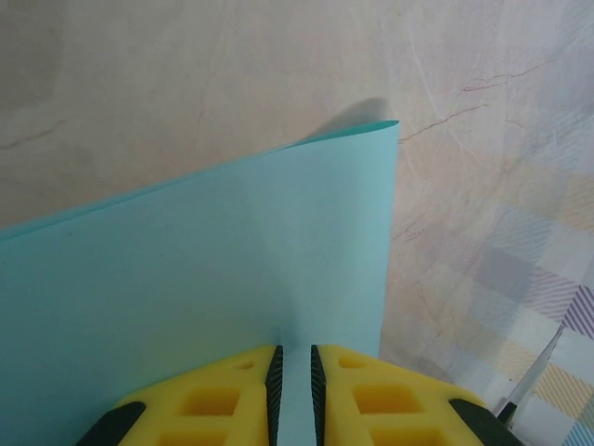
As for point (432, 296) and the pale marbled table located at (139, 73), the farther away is point (432, 296).
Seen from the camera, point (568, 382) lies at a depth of 66 cm.
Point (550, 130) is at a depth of 17 cm.
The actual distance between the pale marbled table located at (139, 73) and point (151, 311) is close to 4 cm.
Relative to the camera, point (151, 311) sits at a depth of 6 cm.
